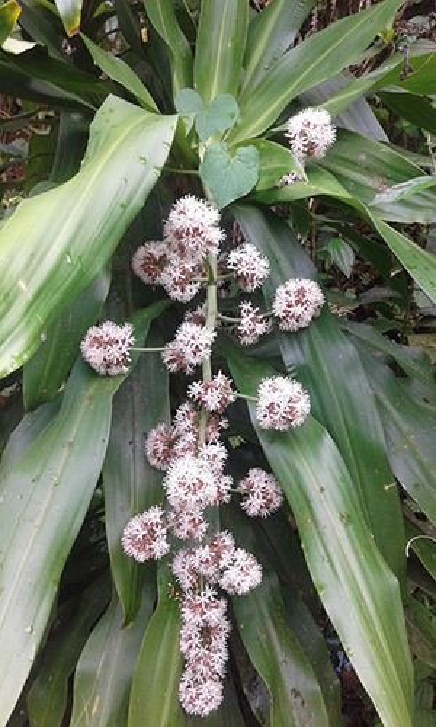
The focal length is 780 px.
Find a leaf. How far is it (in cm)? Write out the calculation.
Location: (333, 384)
Endpoints: (252, 207), (403, 582)
Size in the image = sqrt((403 - 252)**2 + (582 - 207)**2) = 404 px
Real size ~ 33.4 cm
Distance = focal length * real size / size in the image = 780 * 33.4 / 404 = 64.5 cm
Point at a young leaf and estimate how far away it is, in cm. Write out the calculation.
Location: (228, 172)
Endpoints: (212, 194), (249, 147)
Size in the image = sqrt((249 - 212)**2 + (194 - 147)**2) = 60 px
Real size ~ 4.4 cm
Distance = focal length * real size / size in the image = 780 * 4.4 / 60 = 57.2 cm
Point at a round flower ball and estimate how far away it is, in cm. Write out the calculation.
Location: (310, 134)
Endpoints: (298, 160), (321, 109)
Size in the image = sqrt((321 - 298)**2 + (160 - 109)**2) = 56 px
Real size ~ 4.5 cm
Distance = focal length * real size / size in the image = 780 * 4.5 / 56 = 62.7 cm
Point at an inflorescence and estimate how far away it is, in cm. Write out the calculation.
Location: (204, 426)
Endpoints: (195, 714), (291, 130)
Size in the image = sqrt((291 - 195)**2 + (714 - 130)**2) = 592 px
Real size ~ 44.7 cm
Distance = focal length * real size / size in the image = 780 * 44.7 / 592 = 58.9 cm
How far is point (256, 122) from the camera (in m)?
0.69
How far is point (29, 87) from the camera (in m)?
0.72
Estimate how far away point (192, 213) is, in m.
0.58
